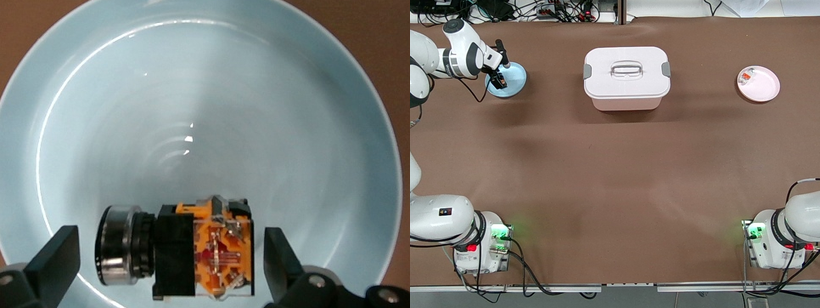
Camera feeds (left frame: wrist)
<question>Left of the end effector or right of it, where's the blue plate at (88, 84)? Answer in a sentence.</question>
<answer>That's left.</answer>
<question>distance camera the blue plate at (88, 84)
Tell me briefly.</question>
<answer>Looks like 6.3 inches.</answer>
